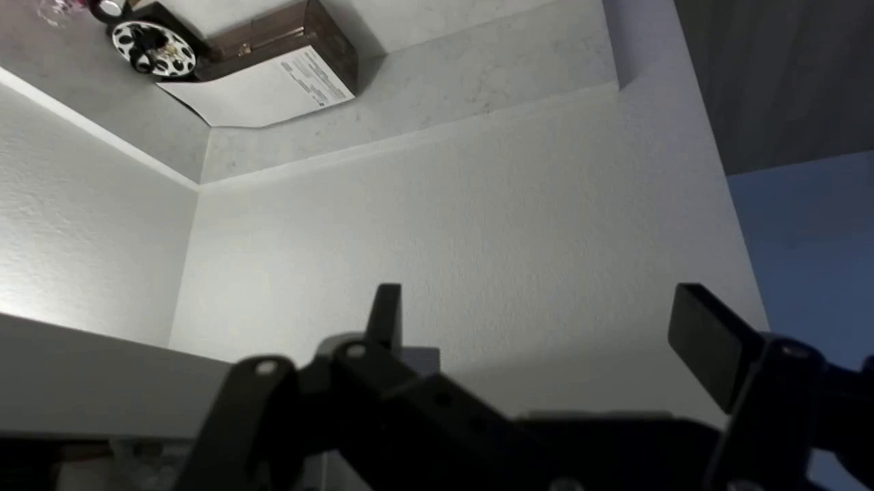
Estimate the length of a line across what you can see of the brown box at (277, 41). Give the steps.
Actual span: about 19.4 cm
Edge pixels: (214, 36), (355, 48)
Span in pixels = sqrt((355 - 214)^2 + (48 - 36)^2) = 142 px
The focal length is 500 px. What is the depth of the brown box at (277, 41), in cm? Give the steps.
Depth = focal length * actual span / span in pixels = 500 * 19.4 / 142 = 68.3 cm
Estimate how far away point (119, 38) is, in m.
0.673
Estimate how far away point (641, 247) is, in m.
0.527
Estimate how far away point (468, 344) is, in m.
0.557
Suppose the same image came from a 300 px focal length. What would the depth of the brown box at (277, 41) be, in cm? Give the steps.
Depth = focal length * actual span / span in pixels = 300 * 19.4 / 142 = 41.0 cm
